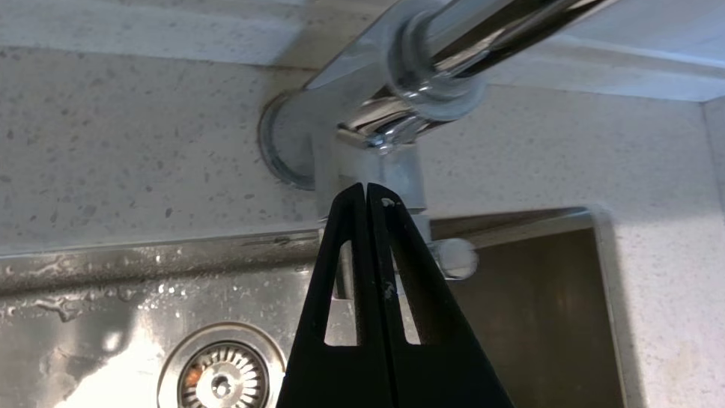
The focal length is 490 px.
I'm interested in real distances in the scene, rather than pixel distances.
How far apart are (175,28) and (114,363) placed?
0.299 m

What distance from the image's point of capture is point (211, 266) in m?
0.428

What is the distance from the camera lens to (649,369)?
366 millimetres

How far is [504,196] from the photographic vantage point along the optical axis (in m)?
0.328

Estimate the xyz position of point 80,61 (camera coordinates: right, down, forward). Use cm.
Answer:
(-12.5, -6.3, 20.7)

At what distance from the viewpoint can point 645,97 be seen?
0.416m

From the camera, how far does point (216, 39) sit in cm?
22.0

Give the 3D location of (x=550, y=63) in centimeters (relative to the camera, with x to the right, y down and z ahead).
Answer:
(11.7, -8.8, 31.6)

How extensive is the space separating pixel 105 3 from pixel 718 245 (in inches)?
19.22

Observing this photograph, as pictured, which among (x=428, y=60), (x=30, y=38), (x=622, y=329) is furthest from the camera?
(x=622, y=329)

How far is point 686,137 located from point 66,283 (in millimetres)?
532

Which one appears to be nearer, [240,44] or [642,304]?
[240,44]

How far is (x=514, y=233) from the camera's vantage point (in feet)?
1.374

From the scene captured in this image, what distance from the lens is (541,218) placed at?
387 millimetres

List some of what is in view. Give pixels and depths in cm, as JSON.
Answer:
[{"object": "faucet", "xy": [372, 111], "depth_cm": 15.1}]

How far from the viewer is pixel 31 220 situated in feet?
0.628

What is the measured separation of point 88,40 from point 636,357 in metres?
0.399

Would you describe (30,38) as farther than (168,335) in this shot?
No
